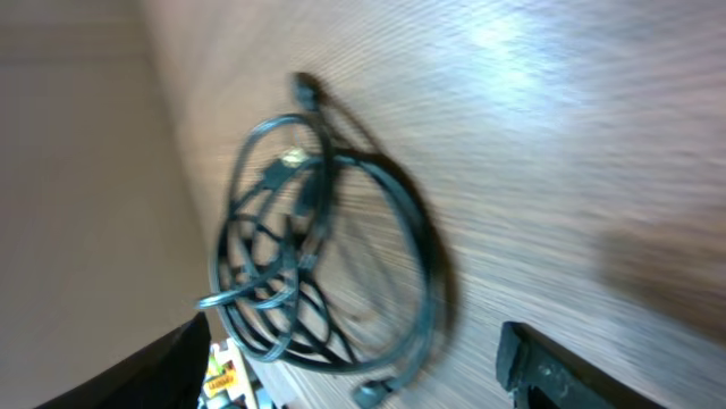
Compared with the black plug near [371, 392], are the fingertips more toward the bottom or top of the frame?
top
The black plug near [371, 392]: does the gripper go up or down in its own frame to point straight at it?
down
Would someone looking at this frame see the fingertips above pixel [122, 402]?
yes
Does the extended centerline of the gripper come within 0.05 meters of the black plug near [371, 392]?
no
